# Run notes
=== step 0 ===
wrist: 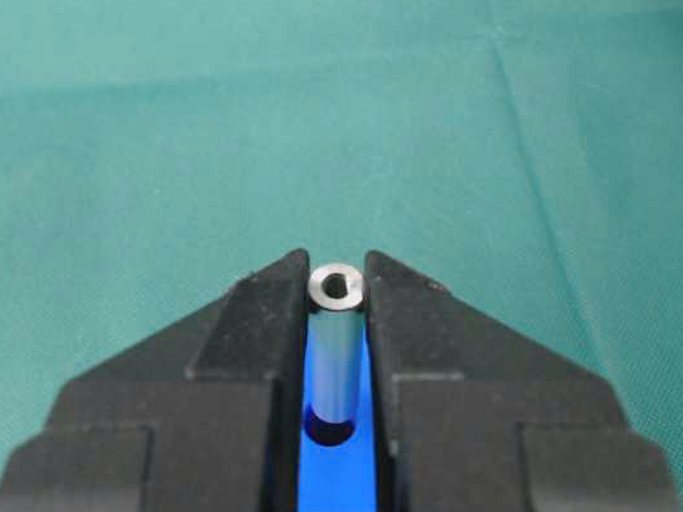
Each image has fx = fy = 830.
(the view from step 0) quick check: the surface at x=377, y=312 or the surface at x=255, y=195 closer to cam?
The surface at x=377, y=312

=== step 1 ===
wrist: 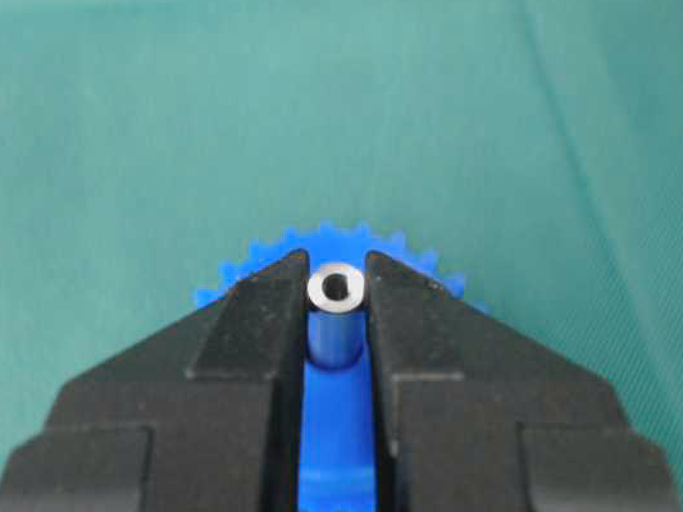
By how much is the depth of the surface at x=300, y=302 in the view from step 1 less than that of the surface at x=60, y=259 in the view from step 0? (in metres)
0.150 m

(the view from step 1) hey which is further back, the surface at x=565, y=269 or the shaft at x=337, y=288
The surface at x=565, y=269

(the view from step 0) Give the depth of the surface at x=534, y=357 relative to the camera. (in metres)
About 0.100 m

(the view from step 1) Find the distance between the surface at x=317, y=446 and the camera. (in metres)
About 0.172 m

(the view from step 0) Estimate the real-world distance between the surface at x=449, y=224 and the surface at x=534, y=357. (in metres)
About 0.190 m

